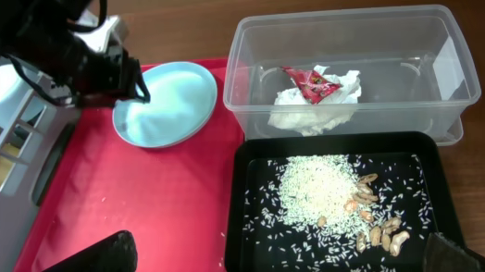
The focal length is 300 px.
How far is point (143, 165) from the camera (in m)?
0.47
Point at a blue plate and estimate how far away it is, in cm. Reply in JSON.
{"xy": [154, 124], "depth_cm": 50.6}
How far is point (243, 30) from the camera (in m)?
0.47
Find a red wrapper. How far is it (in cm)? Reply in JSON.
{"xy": [314, 85], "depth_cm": 45.2}
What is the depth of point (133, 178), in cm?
46.4
